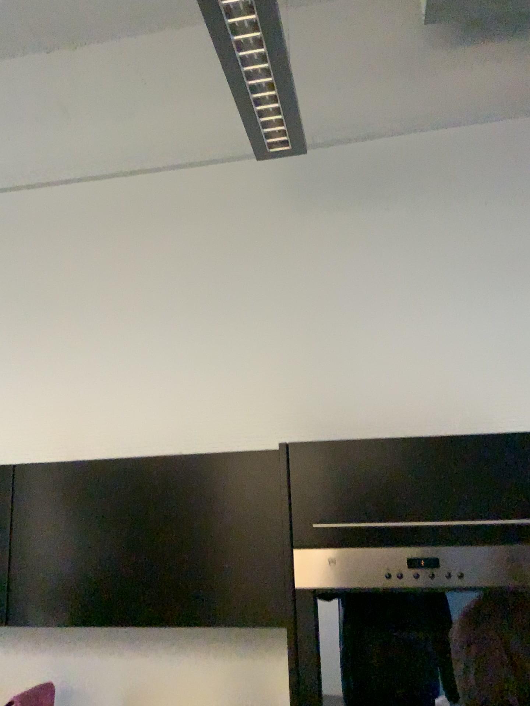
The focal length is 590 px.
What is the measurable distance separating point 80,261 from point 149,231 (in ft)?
0.95

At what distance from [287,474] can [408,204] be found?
107 centimetres

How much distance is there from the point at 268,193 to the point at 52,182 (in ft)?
2.84

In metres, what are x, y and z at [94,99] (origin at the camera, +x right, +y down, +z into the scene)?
(-0.68, -0.99, 2.36)

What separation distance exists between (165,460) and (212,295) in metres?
0.67

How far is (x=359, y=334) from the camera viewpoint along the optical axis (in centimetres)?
197

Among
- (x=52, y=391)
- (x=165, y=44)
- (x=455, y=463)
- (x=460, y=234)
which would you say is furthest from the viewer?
(x=165, y=44)

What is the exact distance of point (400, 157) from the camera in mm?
2078

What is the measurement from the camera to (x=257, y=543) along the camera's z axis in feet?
5.10

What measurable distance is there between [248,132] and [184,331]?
76 centimetres

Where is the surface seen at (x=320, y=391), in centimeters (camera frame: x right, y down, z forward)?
(19, 15, 196)

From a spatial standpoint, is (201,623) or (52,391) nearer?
(201,623)

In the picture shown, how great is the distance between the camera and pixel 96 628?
1.89 meters

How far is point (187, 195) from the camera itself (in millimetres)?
2203

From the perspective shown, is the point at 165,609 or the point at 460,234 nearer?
the point at 165,609

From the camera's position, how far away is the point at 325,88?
2.17 metres

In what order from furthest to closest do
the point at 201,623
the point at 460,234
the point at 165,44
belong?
the point at 165,44, the point at 460,234, the point at 201,623

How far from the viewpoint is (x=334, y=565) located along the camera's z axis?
4.17ft

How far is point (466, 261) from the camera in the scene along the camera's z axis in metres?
1.96

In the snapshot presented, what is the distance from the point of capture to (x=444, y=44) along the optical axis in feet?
6.97

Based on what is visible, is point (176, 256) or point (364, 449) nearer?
point (364, 449)

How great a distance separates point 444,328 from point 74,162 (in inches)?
60.5

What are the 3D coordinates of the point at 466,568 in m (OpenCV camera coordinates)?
(0.42, 0.46, 1.22)
